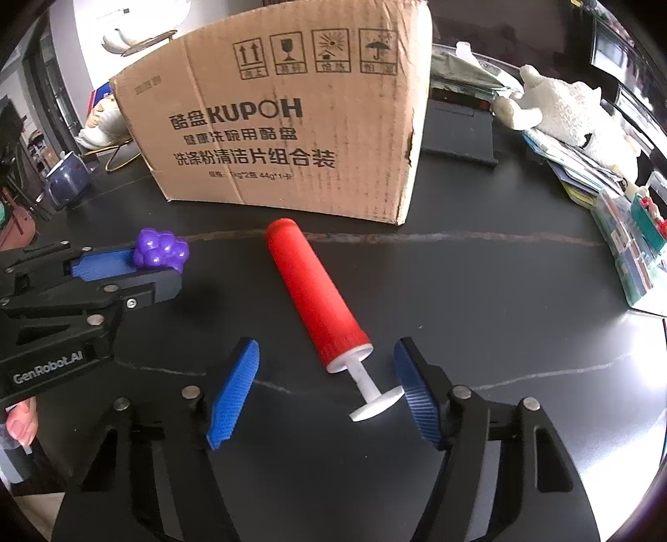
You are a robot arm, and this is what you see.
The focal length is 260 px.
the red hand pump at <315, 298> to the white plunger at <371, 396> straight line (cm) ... 6
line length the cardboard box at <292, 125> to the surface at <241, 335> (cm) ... 13
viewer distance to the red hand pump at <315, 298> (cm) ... 13
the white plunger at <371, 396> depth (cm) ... 10
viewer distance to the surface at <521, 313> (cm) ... 13
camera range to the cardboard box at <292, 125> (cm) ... 13
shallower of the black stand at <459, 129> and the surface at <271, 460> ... surface at <271, 460>
